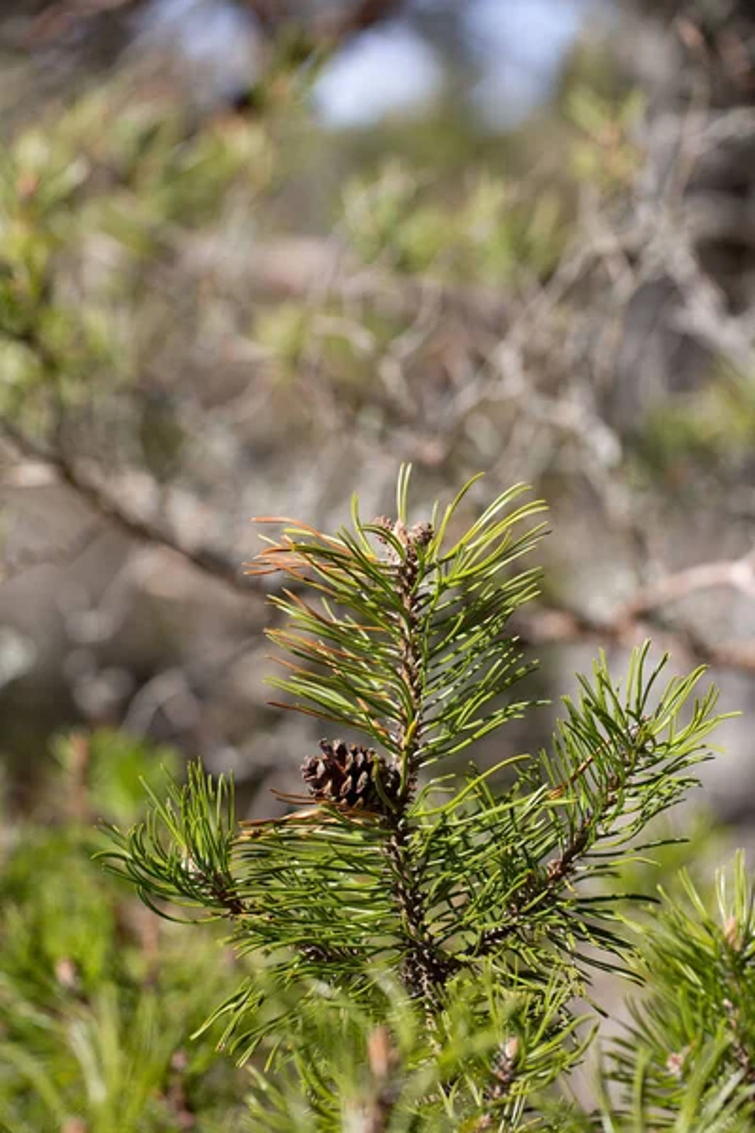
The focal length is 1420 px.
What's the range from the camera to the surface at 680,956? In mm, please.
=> 578 millimetres
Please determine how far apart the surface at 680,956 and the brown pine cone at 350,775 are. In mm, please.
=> 153 millimetres
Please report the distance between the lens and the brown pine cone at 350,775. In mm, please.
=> 584 millimetres
